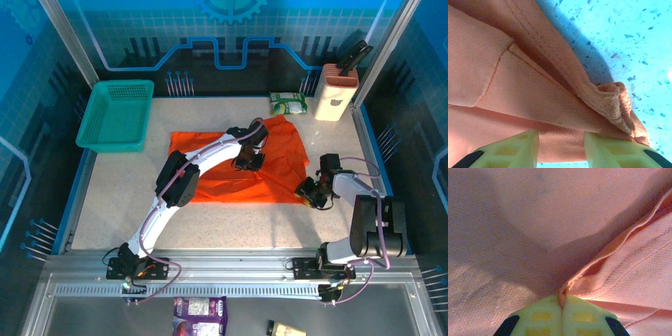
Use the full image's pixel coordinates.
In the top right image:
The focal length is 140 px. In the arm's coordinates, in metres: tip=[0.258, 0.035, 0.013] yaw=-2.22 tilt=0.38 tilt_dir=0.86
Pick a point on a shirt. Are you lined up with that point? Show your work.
Shirt: pixel (535, 94)
Where the gripper would land: (562, 136)
Offset right in the image: about -0.011 m
Offset up in the image: about 0.034 m
Image right, in the arm's axes = (cos(yaw), sin(yaw)) = (cos(-2.22), sin(-2.22)) = (-0.605, -0.797)
Image up, in the arm's axes = (-sin(yaw), cos(yaw)) = (0.797, -0.605)
Move = offset right * image right + offset up * image up = -0.011 * (-0.605, -0.797) + 0.034 * (0.797, -0.605) = (0.034, -0.012) m
New position = tip + move = (0.258, 0.035) + (0.034, -0.012) = (0.292, 0.023) m
Distance to move = sqrt(0.034^2 + (-0.012)^2) = 0.036 m
Lined up (within 0.02 m)? 0.036 >= 0.02, so no
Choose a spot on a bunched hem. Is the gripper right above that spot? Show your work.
Bunched hem: pixel (616, 101)
Where the gripper would land: (562, 136)
Offset right in the image: about 0.030 m
Offset up in the image: about 0.037 m
Image right, in the arm's axes = (cos(yaw), sin(yaw)) = (cos(-2.22), sin(-2.22)) = (-0.605, -0.797)
Image up, in the arm's axes = (-sin(yaw), cos(yaw)) = (0.797, -0.605)
Move = offset right * image right + offset up * image up = 0.030 * (-0.605, -0.797) + 0.037 * (0.797, -0.605) = (0.011, -0.046) m
New position = tip + move = (0.258, 0.035) + (0.011, -0.046) = (0.269, -0.011) m
Distance to move = sqrt(0.011^2 + (-0.046)^2) = 0.047 m
Lined up (within 0.02 m)? 0.047 >= 0.02, so no
